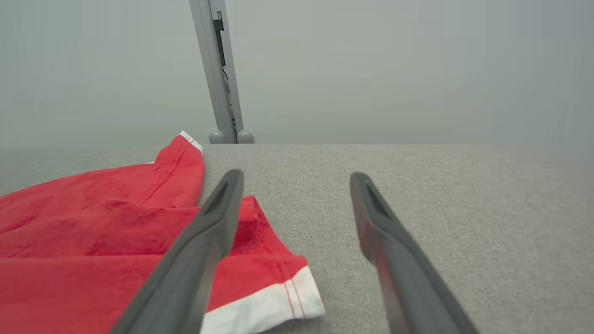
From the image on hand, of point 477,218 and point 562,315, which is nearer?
point 562,315

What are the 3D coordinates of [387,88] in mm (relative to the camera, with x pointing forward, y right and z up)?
(574, 191, 167)

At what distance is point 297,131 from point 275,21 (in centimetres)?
23.8

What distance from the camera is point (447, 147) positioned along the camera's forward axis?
355mm

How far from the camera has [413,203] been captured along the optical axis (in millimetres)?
254

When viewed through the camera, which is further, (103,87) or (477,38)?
(103,87)

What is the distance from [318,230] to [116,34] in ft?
1.96

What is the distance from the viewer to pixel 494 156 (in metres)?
0.33

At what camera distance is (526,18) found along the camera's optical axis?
0.48 m

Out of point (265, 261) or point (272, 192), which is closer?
point (265, 261)

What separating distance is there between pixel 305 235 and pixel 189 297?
0.542 feet

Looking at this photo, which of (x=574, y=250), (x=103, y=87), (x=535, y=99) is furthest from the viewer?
(x=103, y=87)

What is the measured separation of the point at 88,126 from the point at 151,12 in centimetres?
34.1

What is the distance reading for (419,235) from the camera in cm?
22.1

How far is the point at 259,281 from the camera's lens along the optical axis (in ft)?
0.52

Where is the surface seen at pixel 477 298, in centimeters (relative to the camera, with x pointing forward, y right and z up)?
(17.5, 11.8, -8.7)

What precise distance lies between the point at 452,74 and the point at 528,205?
1.270 feet

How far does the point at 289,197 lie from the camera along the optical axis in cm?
26.5

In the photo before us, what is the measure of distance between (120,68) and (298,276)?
0.64 meters

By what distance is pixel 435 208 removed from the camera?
0.811ft

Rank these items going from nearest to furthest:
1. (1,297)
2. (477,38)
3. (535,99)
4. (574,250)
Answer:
(1,297) → (574,250) → (477,38) → (535,99)

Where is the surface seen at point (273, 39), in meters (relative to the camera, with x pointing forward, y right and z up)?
(0.542, -0.048, 0.255)

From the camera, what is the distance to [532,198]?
10.12 inches
